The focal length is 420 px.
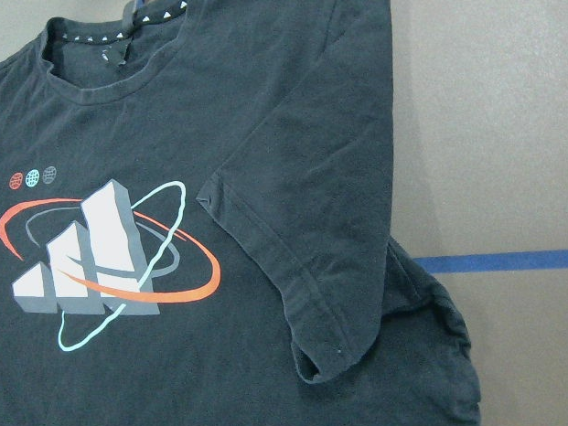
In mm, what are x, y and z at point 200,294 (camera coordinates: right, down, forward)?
(-60, 59, 306)

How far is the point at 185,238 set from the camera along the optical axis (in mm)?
325

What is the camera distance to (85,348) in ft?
1.097

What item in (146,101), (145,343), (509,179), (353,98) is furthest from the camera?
(146,101)

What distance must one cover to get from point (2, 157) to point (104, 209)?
0.543ft

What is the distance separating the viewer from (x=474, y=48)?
0.278 m

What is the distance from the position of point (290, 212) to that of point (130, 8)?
27.0 cm

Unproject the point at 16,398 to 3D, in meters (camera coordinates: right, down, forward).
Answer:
(-0.222, 0.154, 0.348)

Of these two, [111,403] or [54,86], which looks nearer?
[111,403]

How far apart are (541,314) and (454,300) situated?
4.4 cm

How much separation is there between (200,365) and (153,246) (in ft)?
0.331

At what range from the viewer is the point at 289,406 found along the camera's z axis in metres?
0.259

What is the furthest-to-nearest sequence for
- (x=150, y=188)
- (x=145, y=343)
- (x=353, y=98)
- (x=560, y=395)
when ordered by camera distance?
(x=150, y=188) > (x=145, y=343) > (x=353, y=98) > (x=560, y=395)

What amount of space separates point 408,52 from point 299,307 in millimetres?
191

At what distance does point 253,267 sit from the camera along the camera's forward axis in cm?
29.5

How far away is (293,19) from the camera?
0.334 m

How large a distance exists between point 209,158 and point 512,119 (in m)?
0.212

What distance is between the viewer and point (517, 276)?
0.775 feet

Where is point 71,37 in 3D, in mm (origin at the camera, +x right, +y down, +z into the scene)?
(-222, -184, 440)

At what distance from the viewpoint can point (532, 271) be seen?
0.769 ft

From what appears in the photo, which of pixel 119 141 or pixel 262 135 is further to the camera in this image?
pixel 119 141

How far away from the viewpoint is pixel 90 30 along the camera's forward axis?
16.98 inches

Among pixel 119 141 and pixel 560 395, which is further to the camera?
pixel 119 141
